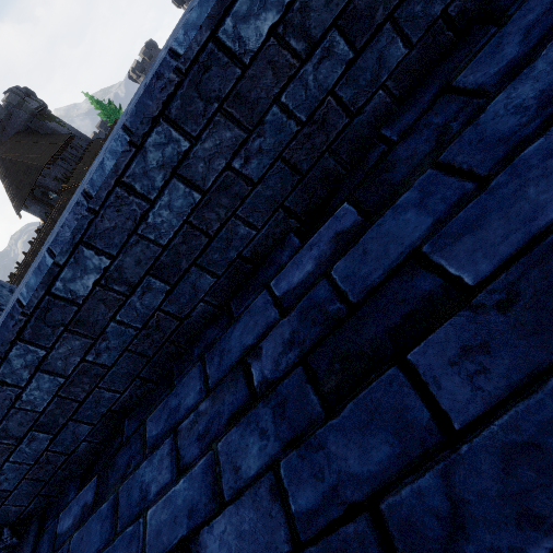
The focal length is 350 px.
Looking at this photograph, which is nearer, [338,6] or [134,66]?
[338,6]

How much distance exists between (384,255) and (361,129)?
2.48 feet

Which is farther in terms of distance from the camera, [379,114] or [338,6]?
[379,114]

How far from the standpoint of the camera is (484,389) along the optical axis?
101 centimetres

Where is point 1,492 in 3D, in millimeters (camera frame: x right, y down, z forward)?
(-2132, 1668, 2602)

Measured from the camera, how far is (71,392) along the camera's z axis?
224 cm

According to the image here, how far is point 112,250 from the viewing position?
177 cm

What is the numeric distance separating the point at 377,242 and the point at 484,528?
0.97 metres

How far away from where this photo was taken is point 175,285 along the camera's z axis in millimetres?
2005

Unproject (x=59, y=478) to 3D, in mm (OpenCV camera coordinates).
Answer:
(-1728, 1597, 2698)

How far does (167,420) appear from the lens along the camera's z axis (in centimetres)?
210

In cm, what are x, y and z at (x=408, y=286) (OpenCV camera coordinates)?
(48, 4, 133)

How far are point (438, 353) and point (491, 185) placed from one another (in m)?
0.61

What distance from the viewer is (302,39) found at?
1.49 m

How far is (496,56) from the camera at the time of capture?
1475 mm

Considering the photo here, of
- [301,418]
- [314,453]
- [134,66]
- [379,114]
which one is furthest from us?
[134,66]

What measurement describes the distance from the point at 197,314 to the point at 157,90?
126 centimetres

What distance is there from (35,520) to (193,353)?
223cm

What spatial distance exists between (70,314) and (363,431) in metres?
1.65

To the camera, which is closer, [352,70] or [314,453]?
[314,453]

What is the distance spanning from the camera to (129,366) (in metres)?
2.25

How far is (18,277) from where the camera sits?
116ft

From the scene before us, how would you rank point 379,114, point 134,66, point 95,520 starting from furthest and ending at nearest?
1. point 134,66
2. point 95,520
3. point 379,114
